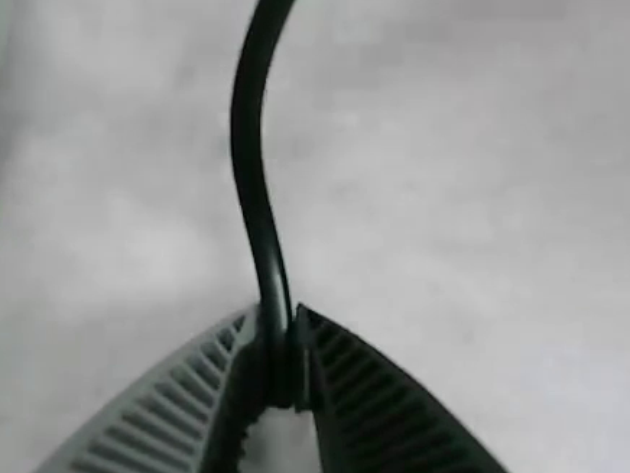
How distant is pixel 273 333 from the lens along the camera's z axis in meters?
0.123

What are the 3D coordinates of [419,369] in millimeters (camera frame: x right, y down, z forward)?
(23, 29, 143)

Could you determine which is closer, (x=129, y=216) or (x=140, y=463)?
(x=140, y=463)

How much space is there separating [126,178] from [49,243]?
0.90 inches

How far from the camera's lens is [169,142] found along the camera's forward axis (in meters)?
0.124

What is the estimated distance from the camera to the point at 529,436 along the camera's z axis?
149 millimetres

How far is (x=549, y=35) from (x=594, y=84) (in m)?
0.012

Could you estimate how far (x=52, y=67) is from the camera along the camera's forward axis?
0.119 meters

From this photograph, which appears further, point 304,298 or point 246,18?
point 304,298

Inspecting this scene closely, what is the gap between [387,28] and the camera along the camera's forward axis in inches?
4.45

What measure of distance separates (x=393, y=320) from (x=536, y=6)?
0.219 ft

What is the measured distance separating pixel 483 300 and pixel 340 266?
3.0 cm

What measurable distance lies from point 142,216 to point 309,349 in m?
0.044

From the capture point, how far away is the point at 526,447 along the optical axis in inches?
5.90

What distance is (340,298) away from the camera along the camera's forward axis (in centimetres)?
13.7

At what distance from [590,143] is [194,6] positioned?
7.6 centimetres

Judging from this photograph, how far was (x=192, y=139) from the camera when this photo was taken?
0.124m

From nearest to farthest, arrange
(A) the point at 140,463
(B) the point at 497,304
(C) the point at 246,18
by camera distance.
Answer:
(A) the point at 140,463, (C) the point at 246,18, (B) the point at 497,304

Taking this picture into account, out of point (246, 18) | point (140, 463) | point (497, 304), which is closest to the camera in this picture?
point (140, 463)

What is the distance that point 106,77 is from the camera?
119 millimetres

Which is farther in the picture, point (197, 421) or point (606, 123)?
point (606, 123)

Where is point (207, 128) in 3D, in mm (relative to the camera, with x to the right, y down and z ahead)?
(-20, -21, 123)

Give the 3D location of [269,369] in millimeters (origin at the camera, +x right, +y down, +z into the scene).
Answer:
(-9, 25, 124)
